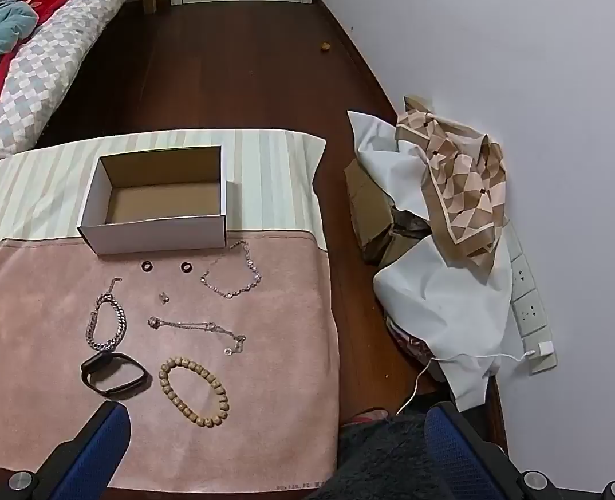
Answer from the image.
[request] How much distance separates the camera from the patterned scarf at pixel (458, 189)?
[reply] Around 80.5 cm.
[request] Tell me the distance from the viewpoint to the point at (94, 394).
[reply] Around 32.6 cm.
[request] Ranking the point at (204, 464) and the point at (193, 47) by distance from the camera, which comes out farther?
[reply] The point at (193, 47).
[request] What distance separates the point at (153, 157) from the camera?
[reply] Around 44.3 cm.
